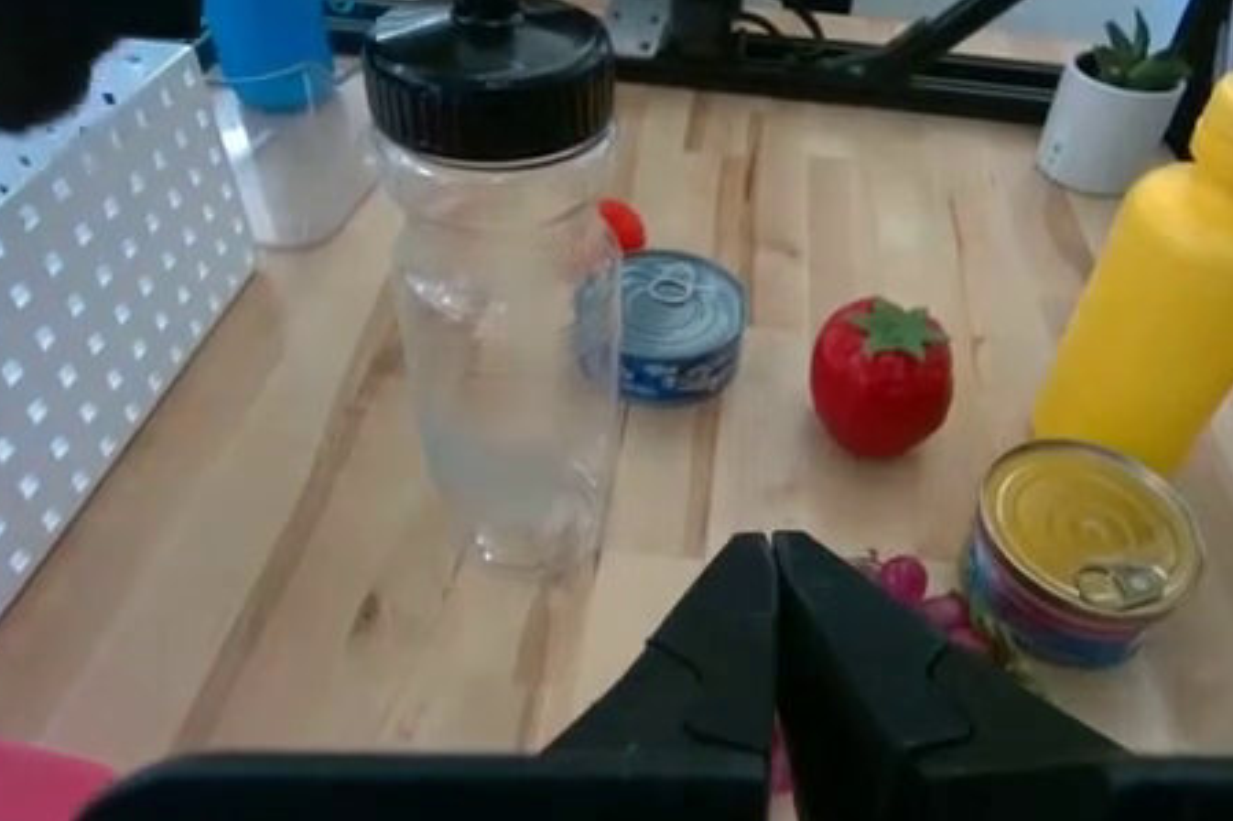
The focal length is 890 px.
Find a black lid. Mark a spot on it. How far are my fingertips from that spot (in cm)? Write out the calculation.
Where the fingertips would meet: pixel (773, 564), depth ≈ 11.0 cm
Black lid: pixel (492, 72), depth ≈ 21.8 cm
Ahead = object depth − fingertip depth = 21.8 − 11.0 = 10.8 cm
Right of the fingertips ≈ -5.9 cm
Down from the fingertips ≈ -10.2 cm
Distance = √(ahead² + right² + down²) = √(10.8² + (-5.9)² + (-10.2)²) = 16.0 cm
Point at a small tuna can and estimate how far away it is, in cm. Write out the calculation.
Position in the image: (1083, 553)
Edges: (992, 469), (1154, 622)
Span in pixels = √((1154 − 992)² + (622 − 469)²) = 223 px
Actual span ≈ 8.0 cm
Distance = focal length × actual span / span in pixels = 890 × 8.0 / 223 = 31.9 cm
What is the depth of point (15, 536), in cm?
32.9
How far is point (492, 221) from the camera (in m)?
0.244
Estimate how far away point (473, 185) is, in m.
0.233
